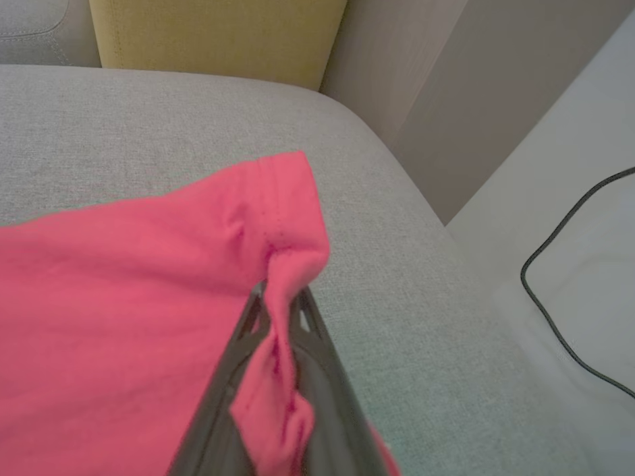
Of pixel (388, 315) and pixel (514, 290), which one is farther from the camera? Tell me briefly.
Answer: The more distant is pixel (514, 290).
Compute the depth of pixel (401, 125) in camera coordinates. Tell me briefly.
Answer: It's 42.6 cm away.
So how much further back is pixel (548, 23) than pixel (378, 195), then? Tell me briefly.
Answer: The gap is 10.4 cm.
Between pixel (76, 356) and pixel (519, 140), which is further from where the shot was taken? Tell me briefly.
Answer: I think pixel (519, 140).
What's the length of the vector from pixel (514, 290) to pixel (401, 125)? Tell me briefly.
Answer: Roughly 36.7 cm in a straight line.
